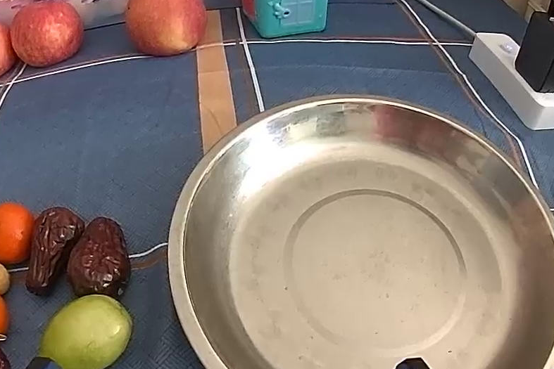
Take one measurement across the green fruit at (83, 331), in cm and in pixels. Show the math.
Physical size ≈ 3.9 cm
Opposite edges: (57, 310), (117, 360)
Size in pixels = √((117 - 57)² + (360 - 310)²) = 78 px
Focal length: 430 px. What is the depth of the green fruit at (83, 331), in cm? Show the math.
Depth = focal length × physical size / size in pixels = 430 × 3.9 / 78 = 21.5 cm
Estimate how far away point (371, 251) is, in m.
0.248
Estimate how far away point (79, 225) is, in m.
0.251
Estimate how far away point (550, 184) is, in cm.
26.1
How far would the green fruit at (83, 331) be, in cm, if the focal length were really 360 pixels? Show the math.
Depth = focal length × physical size / size in pixels = 360 × 3.9 / 78 = 18.0 cm
